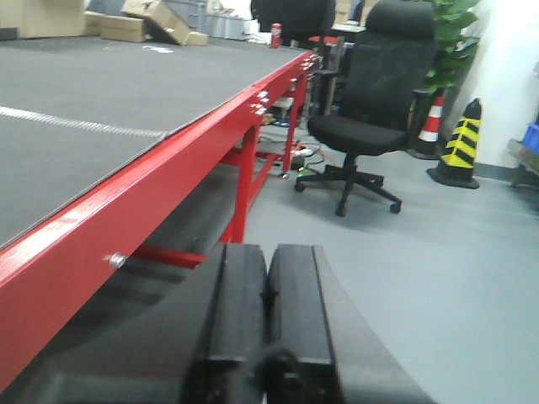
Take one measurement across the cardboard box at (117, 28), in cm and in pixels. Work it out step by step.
Actual size ≈ 19.6 cm
Endpoints: (101, 27), (145, 30)
Apparent size = √((145 - 101)² + (30 - 27)²) = 44 px
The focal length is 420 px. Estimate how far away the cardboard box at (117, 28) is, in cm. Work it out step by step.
Distance from the camera = focal length × actual size / apparent size = 420 × 19.6 / 44 = 187.1 cm
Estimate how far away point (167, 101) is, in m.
0.937
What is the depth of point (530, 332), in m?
1.572
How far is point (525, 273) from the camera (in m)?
1.967
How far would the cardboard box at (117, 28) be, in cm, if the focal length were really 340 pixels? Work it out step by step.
Distance from the camera = focal length × actual size / apparent size = 340 × 19.6 / 44 = 151.5 cm
